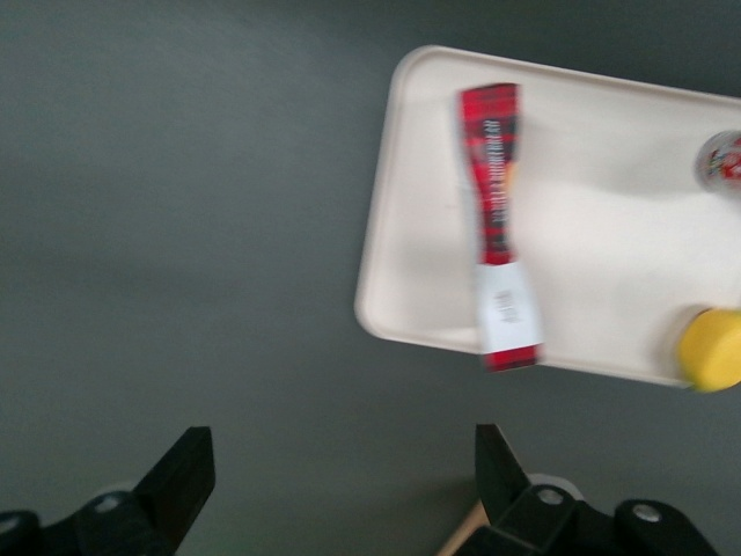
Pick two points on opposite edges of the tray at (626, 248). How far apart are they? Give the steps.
Real size ≈ 22.9 cm
Opposite edges: (544, 324), (586, 74)
Apparent size = √((586 - 544)² + (324 - 74)²) = 254 px
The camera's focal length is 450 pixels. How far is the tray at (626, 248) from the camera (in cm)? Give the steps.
Distance from the camera = focal length × real size / apparent size = 450 × 22.9 / 254 = 40.6 cm
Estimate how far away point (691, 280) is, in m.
0.428
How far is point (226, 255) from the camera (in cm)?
43.7
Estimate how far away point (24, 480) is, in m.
0.518
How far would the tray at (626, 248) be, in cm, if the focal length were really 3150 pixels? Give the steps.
Distance from the camera = focal length × real size / apparent size = 3150 × 22.9 / 254 = 284.0 cm
